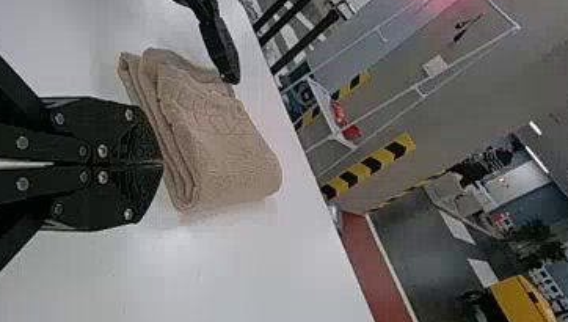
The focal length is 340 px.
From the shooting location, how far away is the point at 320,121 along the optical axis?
2.664m

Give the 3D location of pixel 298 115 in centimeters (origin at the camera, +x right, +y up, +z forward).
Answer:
(12.3, 38.3, 287.4)

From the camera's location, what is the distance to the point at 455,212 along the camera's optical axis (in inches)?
291.25

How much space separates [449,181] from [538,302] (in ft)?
9.722

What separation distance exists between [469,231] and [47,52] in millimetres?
9142

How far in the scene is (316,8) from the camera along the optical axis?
7865 mm

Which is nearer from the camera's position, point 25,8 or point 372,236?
point 25,8

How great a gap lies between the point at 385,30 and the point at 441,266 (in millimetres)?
3239

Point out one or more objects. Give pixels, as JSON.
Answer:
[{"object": "towel", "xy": [222, 148]}]

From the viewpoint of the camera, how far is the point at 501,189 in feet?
39.187

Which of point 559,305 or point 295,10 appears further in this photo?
point 559,305

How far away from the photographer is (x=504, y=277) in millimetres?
8113

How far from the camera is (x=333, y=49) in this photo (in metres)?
2.722

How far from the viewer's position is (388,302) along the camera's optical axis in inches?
100.14

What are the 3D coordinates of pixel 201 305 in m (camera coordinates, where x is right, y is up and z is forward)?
(-0.079, -0.139, 0.324)

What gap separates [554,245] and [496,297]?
10850 millimetres

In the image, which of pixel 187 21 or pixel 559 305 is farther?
pixel 559 305

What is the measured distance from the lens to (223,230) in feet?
1.334
